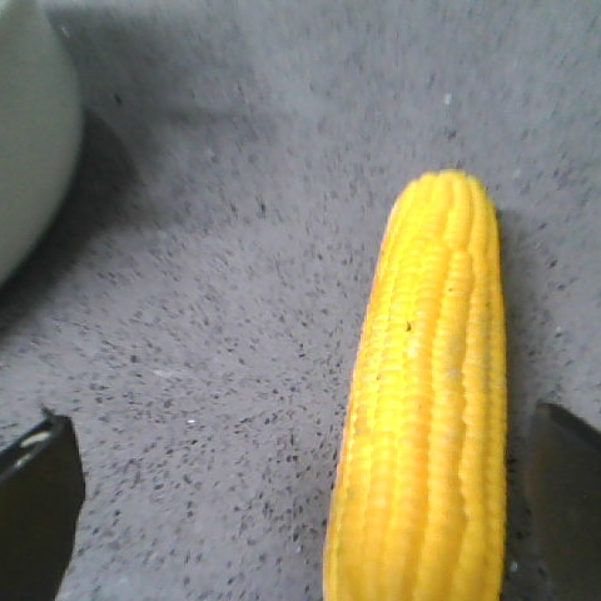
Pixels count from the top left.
Q1. which way to nudge the arm for the corn located at (431, 415), left or right
Tell me briefly.
A1. Right.

Q2. What is the remaining forward travel for the fingers to reach the corn located at (431, 415)? Tell me briefly.
A2. Still 5.2 centimeters.

